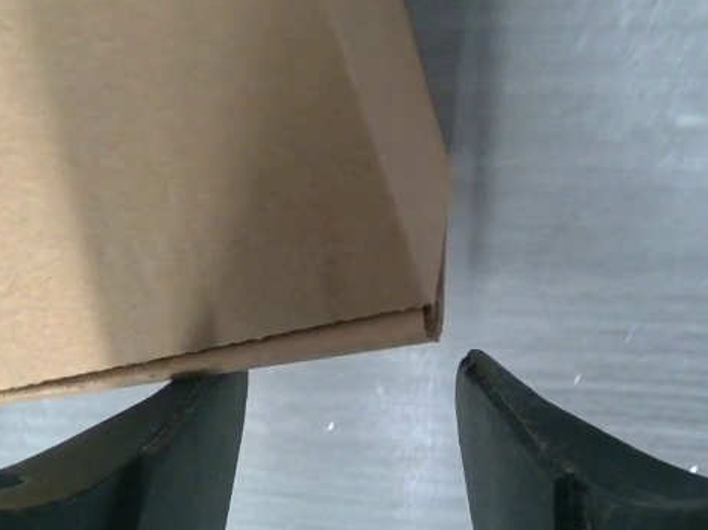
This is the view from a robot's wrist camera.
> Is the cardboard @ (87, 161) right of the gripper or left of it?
left
